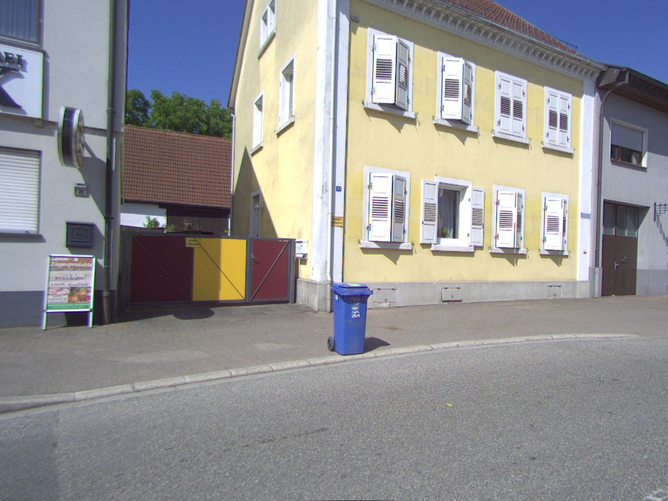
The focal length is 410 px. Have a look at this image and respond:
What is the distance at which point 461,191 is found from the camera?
35.9 feet

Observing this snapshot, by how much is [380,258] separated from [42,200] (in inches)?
256

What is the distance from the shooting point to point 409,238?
1008cm

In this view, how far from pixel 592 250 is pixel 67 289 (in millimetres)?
14169

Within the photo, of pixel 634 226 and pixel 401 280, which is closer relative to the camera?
pixel 401 280

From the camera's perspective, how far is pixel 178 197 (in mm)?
27285

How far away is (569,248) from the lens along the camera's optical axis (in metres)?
12.8

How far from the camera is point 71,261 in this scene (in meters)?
6.90

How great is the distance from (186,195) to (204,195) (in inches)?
43.2

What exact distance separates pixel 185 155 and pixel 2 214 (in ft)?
81.3

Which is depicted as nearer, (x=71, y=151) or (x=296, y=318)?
(x=71, y=151)

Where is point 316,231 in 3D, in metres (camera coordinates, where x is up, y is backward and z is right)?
(0.40, -9.05, -0.37)

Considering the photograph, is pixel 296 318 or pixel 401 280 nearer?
pixel 296 318

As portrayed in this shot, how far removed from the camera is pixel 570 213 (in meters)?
12.8

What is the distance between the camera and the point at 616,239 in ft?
47.2

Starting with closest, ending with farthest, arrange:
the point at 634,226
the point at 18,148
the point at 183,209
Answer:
1. the point at 18,148
2. the point at 634,226
3. the point at 183,209

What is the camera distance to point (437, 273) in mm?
10494

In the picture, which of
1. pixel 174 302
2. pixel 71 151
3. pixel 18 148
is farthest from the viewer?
pixel 174 302

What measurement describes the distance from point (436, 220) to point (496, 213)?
1.78 m

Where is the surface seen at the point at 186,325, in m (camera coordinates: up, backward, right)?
(-1.22, -7.14, -2.50)

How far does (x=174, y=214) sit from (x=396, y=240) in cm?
2109

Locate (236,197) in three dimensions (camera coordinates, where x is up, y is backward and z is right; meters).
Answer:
(1.99, -16.37, -3.81)

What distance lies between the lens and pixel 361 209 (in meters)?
9.48
